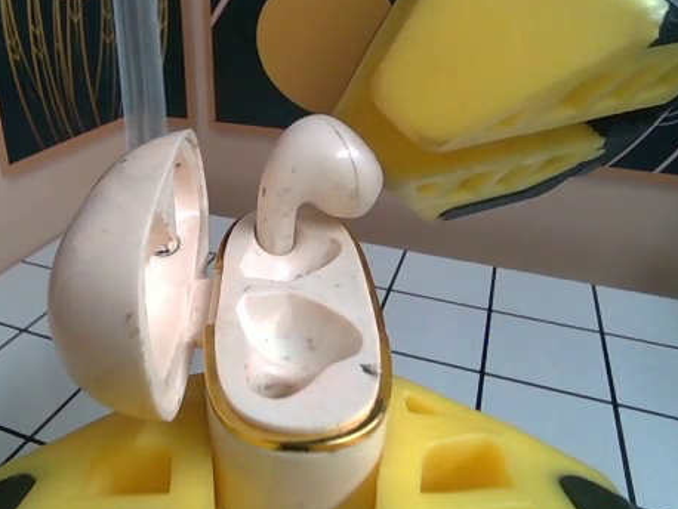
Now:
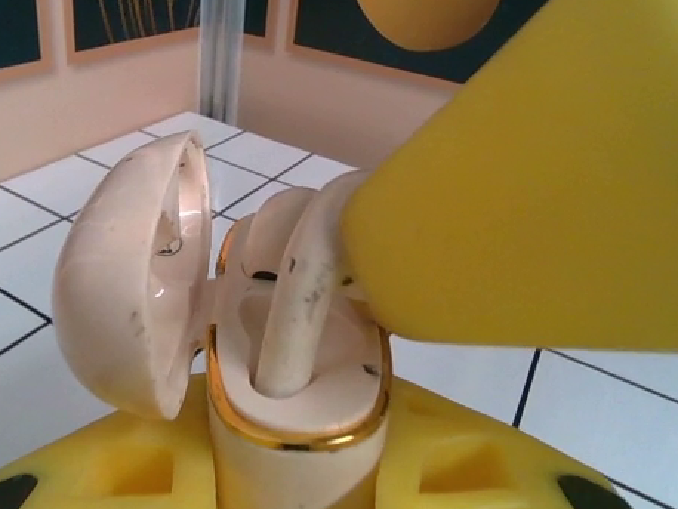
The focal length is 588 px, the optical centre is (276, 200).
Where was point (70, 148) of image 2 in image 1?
[16, 256]
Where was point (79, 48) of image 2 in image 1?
[12, 160]
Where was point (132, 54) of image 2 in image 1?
[63, 155]
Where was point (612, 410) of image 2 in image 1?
[551, 422]
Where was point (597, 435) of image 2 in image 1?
hidden
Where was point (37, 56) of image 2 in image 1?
out of view
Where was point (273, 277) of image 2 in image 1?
moved
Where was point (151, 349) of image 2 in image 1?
on the gripper
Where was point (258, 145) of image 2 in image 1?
hidden
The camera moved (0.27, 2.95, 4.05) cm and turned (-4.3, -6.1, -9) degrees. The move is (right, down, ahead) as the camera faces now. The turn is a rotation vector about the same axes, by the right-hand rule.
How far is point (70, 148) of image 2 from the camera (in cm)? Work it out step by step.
In image 1: (16, 256)
Lens distortion: small
With the camera's turn undone = (16, 256) rotated by (4.3, 6.1, 9) degrees = (86, 176)
Parallax in y = 176 - 148 = 28 px
Pixels from centre = 176 - 200 = -24 px
Depth = (focal length * move down - pixels from centre * move ahead) / parallax = (588 * 2.95 - (-24) * 4.05) / 28 = (1734.6 - (-97.2)) / 28 = 1831.8 / 28 = 65.4 cm
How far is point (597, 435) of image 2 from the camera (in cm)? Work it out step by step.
In image 1: hidden, so can't triangulate
Depth by eye: about 36.9 cm
